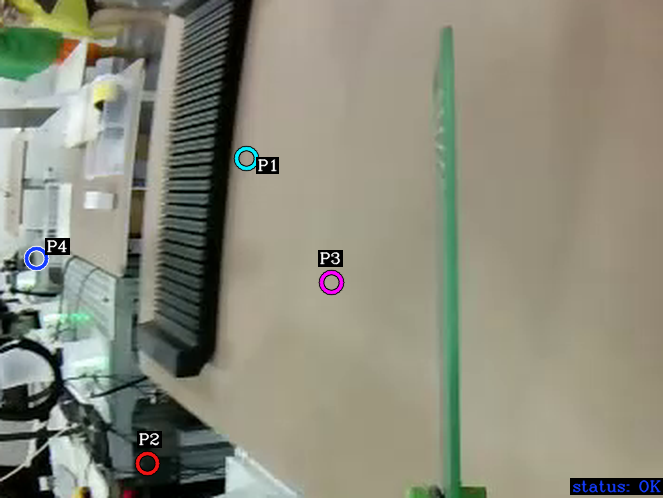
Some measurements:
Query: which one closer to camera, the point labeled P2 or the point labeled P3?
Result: The point labeled P3
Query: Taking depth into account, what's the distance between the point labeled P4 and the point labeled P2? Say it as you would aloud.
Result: Two hundred twenty-eight centimetres
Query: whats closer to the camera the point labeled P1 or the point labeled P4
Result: The point labeled P1
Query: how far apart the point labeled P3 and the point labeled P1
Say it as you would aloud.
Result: Twenty-two centimetres
